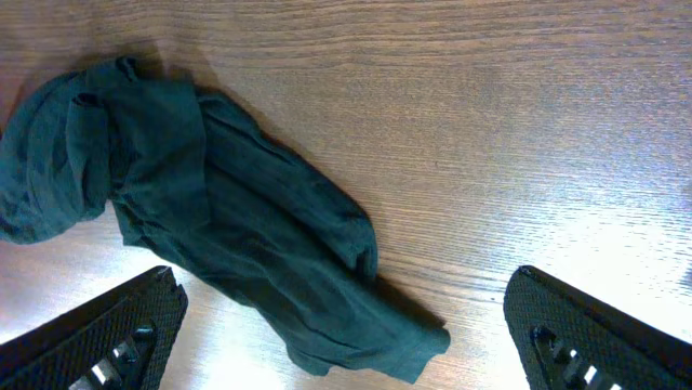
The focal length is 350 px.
Is the garment at (147, 144) on the gripper's right or left side? Answer in JSON.

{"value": "left"}

Forward gap along the approach axis between gripper tips and the garment at (147, 144) in centimeters? A rough figure will do. Answer in JSON.

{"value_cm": 19}

